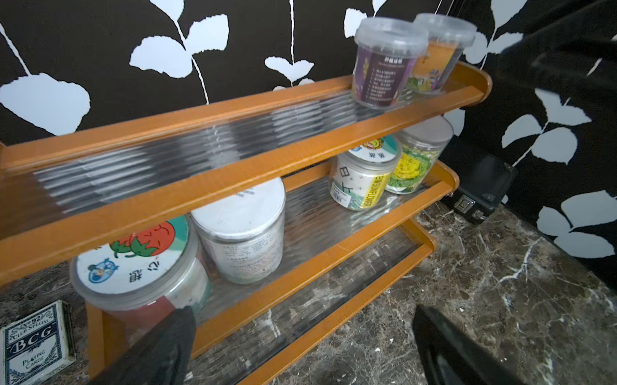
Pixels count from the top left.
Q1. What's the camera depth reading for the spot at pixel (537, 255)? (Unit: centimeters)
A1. 50.8 centimeters

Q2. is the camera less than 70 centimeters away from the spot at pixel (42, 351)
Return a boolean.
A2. True

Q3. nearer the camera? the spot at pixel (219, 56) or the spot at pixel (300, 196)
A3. The spot at pixel (300, 196)

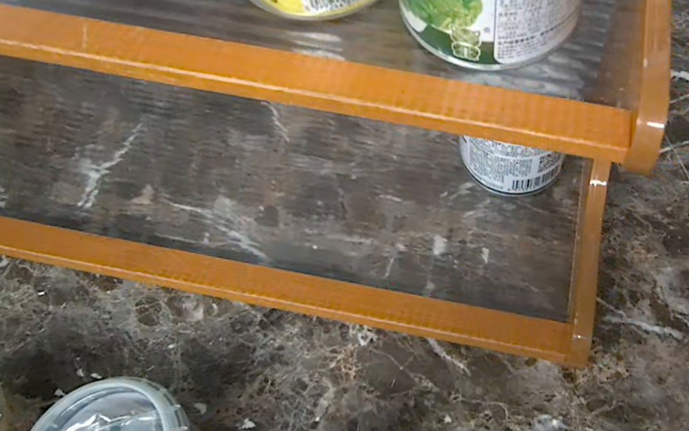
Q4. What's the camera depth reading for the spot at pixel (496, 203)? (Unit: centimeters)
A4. 37.4 centimeters

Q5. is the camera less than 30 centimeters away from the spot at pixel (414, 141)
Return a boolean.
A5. False

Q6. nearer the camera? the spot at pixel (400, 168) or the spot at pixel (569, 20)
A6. The spot at pixel (569, 20)

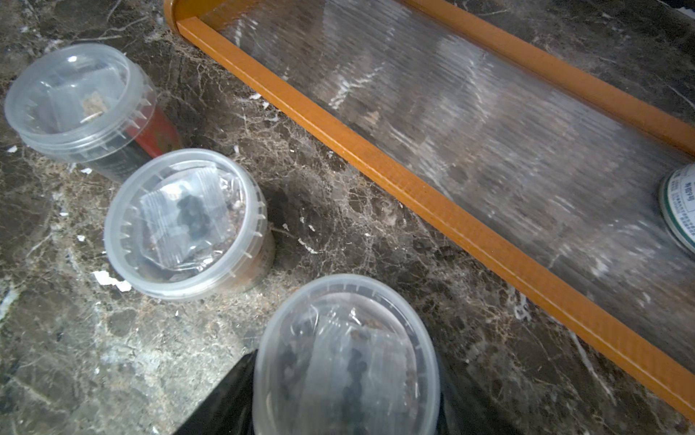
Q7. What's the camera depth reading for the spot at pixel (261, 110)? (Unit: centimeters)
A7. 21.6 centimeters

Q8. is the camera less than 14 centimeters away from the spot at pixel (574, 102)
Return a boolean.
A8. False

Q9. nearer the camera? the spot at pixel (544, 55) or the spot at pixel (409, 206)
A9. The spot at pixel (409, 206)

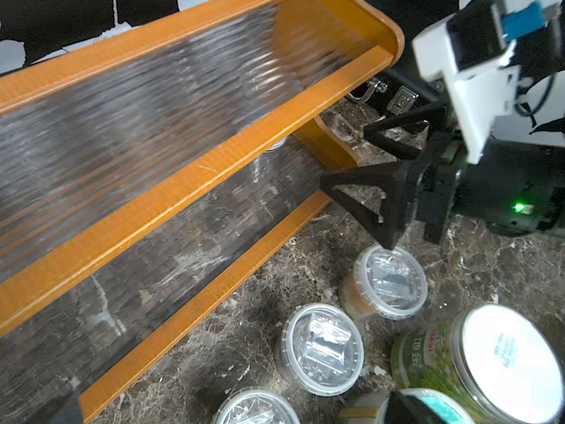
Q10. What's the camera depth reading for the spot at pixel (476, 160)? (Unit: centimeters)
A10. 24.8 centimeters

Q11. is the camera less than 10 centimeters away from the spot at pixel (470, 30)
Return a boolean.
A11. False

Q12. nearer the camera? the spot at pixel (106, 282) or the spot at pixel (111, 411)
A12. The spot at pixel (111, 411)

